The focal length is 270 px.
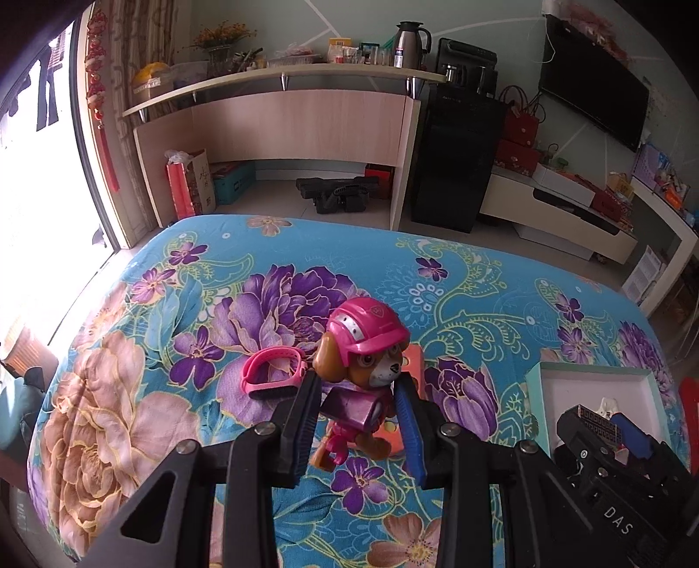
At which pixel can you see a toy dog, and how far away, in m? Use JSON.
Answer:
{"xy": [363, 375], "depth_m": 0.105}

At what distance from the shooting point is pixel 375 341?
0.335 ft

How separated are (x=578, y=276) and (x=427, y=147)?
901mm

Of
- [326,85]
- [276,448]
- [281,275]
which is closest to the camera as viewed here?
[276,448]

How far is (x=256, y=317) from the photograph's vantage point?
0.950 feet

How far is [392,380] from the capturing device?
10.9 cm

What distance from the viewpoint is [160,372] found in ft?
0.736

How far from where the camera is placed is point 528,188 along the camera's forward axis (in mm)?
1043

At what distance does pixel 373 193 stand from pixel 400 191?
0.447 metres

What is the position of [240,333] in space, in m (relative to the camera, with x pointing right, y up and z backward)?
(-0.125, -0.028, -0.273)

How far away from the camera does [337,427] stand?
0.106 meters

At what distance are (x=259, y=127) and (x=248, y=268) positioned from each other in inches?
50.05

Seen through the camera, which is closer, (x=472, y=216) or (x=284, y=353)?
(x=284, y=353)

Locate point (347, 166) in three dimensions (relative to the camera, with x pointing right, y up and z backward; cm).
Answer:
(-4.3, 82.6, -141.5)

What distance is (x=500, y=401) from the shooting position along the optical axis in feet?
0.783

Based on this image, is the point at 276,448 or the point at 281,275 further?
the point at 281,275

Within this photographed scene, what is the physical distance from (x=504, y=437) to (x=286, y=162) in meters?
1.724

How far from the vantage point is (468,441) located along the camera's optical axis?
6.9cm
